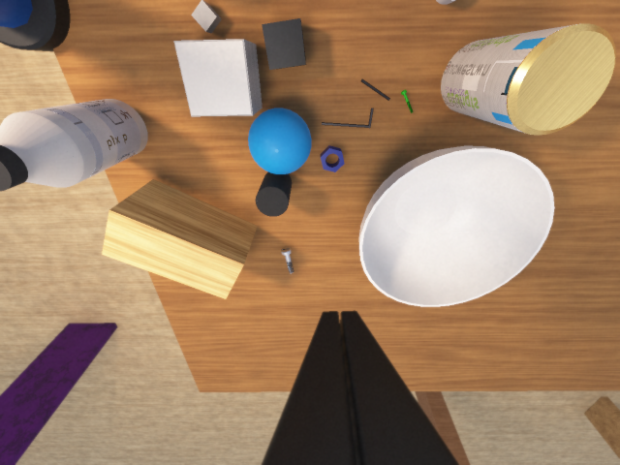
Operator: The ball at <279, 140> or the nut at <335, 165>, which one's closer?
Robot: The ball
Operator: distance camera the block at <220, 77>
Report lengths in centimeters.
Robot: 23.3 centimeters
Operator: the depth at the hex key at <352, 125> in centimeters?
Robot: 30.5 centimeters
